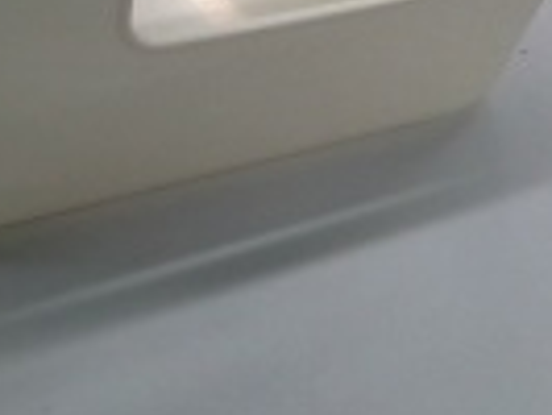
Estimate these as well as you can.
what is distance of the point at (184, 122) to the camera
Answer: 19.0 centimetres
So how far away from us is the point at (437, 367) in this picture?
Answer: 20.0 centimetres
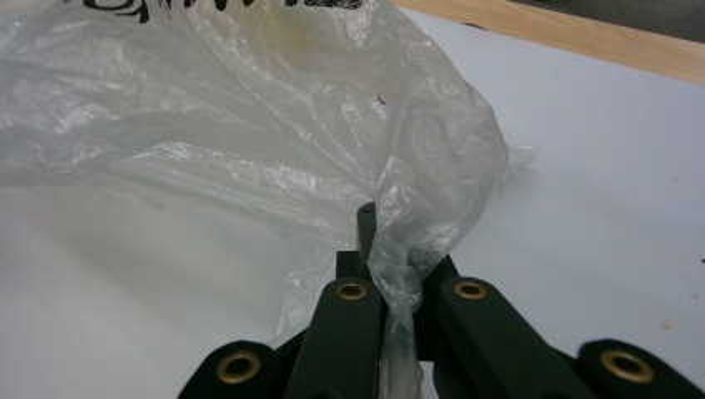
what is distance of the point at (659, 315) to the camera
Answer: 18.9 centimetres
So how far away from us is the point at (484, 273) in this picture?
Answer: 21.1 centimetres
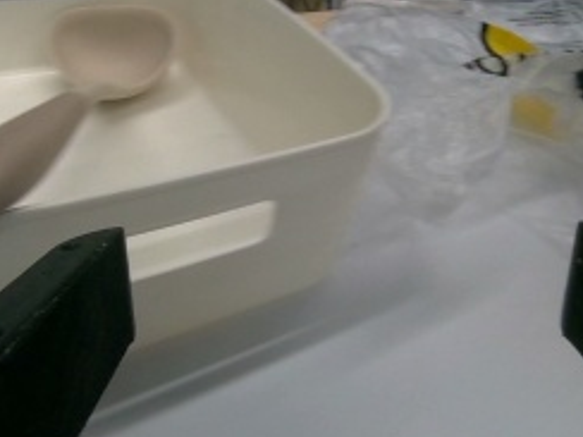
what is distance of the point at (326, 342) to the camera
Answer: 23.6 centimetres
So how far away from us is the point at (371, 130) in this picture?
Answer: 19.5 centimetres
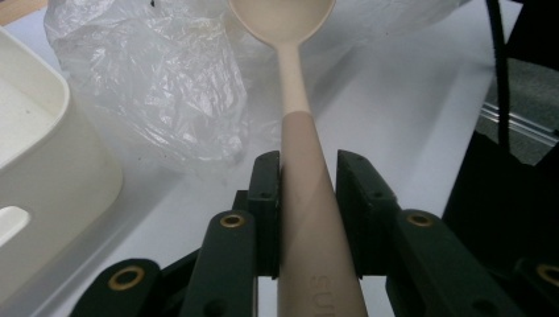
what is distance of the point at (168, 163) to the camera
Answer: 24.7 centimetres
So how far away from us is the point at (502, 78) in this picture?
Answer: 30.9 centimetres
